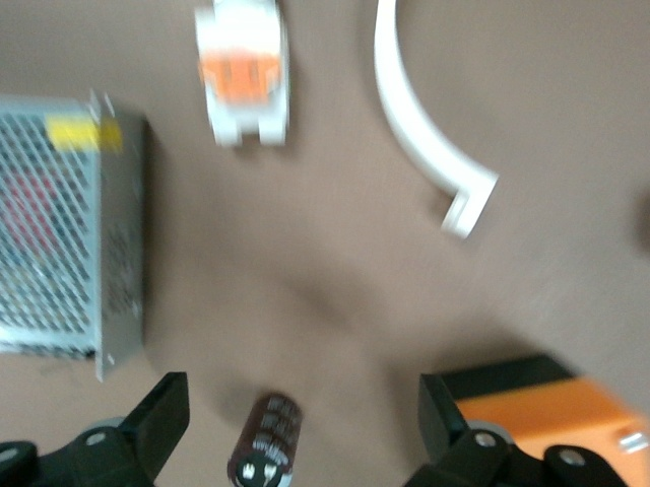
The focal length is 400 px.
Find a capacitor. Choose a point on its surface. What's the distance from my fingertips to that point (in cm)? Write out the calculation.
Where the fingertips would meet: at (303, 396), depth ~ 16.4 cm
Capacitor: at (268, 444), depth ~ 17.6 cm
Ahead = object depth - fingertip depth = 17.6 - 16.4 = 1.2 cm
Right of the fingertips ~ -1.6 cm
Down from the fingertips ~ 2.6 cm
Total distance = sqrt(ahead**2 + right**2 + down**2) = sqrt(1.2**2 + (-1.6)**2 + 2.6**2) = 3.3 cm
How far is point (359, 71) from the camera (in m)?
0.191
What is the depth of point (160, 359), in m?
0.218
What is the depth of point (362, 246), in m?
0.204
